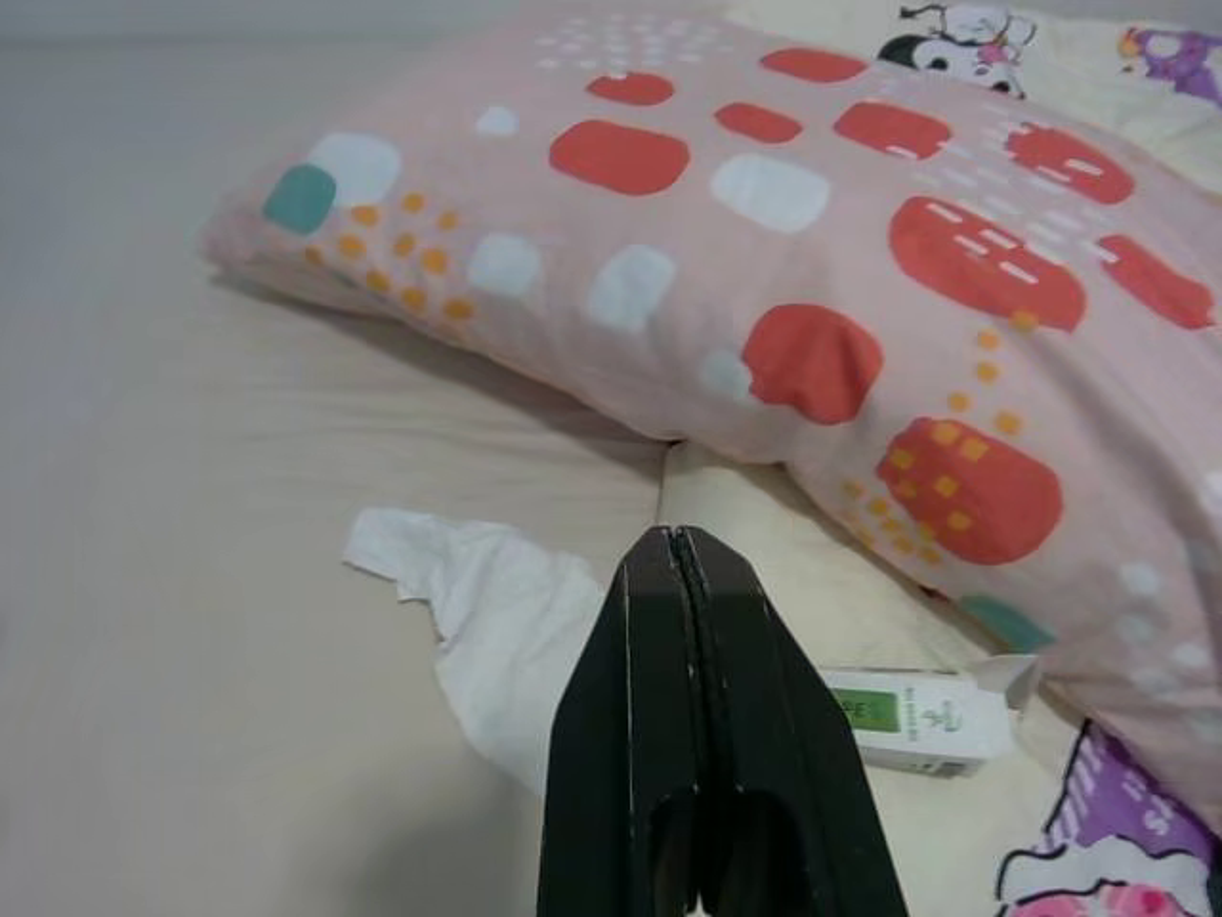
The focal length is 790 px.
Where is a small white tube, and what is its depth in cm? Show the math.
Location: (923, 715)
Endpoints: (930, 670), (939, 775)
Size in pixels = sqrt((939 - 930)^2 + (775 - 670)^2) = 105 px
Real size ≈ 4.3 cm
Depth = focal length * real size / size in pixels = 790 * 4.3 / 105 = 32.4 cm
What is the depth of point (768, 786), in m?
0.066
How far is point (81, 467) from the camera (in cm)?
44.5
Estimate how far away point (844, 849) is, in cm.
6.3
